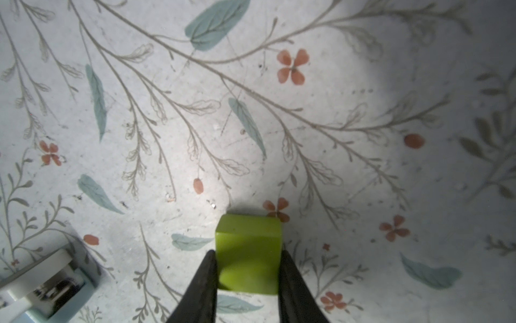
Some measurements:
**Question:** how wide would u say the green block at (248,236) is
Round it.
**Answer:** The physical width of the green block at (248,236) comes out to 0.03 m.

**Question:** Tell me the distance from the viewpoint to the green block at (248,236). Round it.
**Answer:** The green block at (248,236) has a depth from the camera of 0.08 m.

